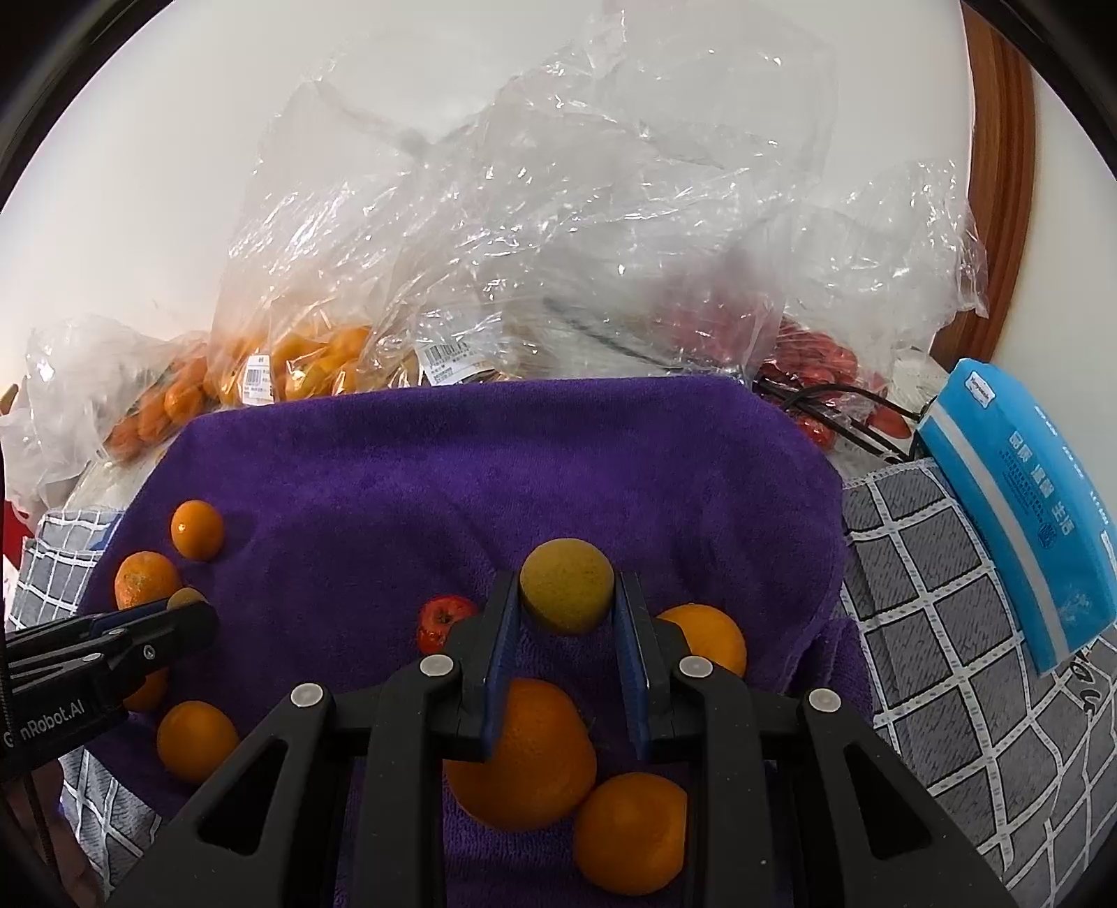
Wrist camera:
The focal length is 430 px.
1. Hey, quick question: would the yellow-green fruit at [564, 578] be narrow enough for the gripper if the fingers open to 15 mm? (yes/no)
No
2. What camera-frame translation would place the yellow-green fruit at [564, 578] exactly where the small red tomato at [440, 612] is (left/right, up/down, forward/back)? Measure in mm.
Left by 39 mm, then down by 17 mm, then forward by 19 mm
